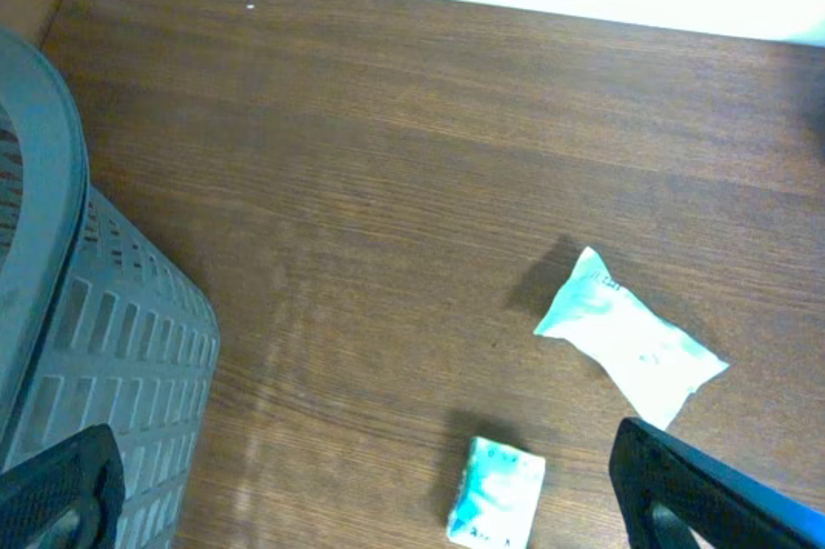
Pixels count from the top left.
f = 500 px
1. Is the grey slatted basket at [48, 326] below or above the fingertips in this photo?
Above.
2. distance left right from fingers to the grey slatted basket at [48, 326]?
0.099 m to the left.
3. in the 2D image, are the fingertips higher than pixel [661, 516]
Yes.
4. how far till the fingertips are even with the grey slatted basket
0.059 m.
